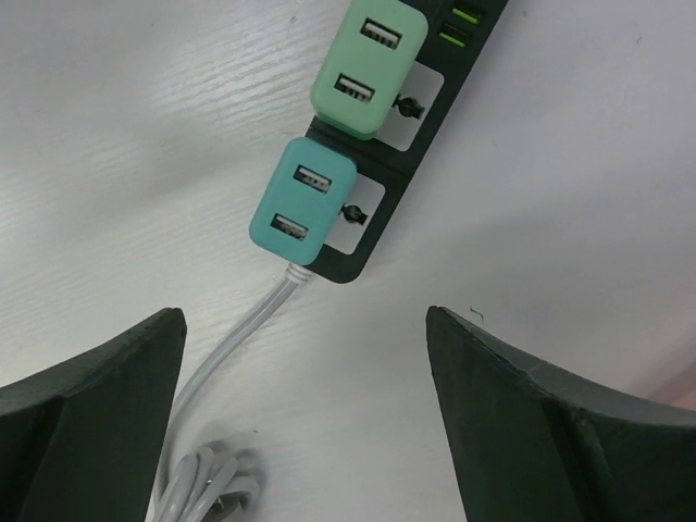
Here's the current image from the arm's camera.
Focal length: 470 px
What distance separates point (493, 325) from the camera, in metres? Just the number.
0.244
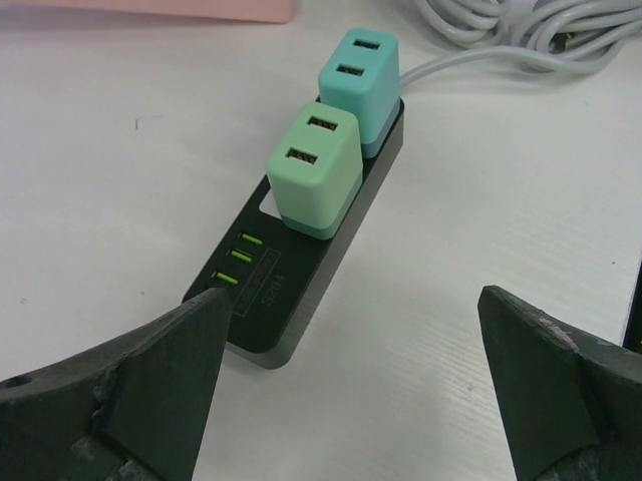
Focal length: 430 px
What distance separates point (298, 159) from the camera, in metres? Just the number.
0.167
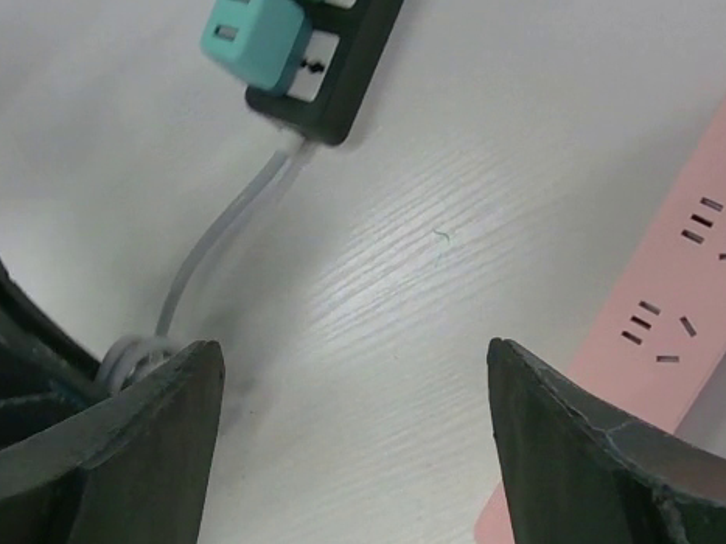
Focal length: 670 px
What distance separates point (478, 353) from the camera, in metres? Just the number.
0.313
